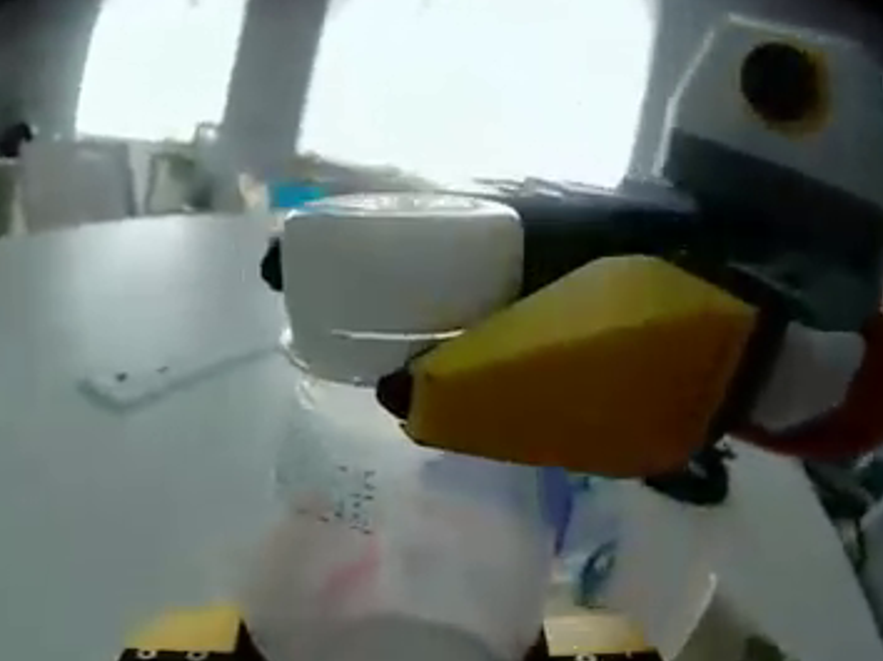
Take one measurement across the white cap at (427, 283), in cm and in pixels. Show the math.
True size ≈ 3.1 cm
Edge pixels: (285, 293), (519, 277)
Size in the image = sqrt((519 - 285)^2 + (293 - 277)^2) = 235 px
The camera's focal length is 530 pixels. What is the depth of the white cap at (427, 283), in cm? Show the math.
Distance = focal length * true size / size in the image = 530 * 3.1 / 235 = 7.0 cm
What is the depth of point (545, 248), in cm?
10.1
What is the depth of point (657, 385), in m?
0.061
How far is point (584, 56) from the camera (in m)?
2.040
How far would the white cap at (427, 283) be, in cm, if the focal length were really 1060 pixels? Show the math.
Distance = focal length * true size / size in the image = 1060 * 3.1 / 235 = 14.0 cm
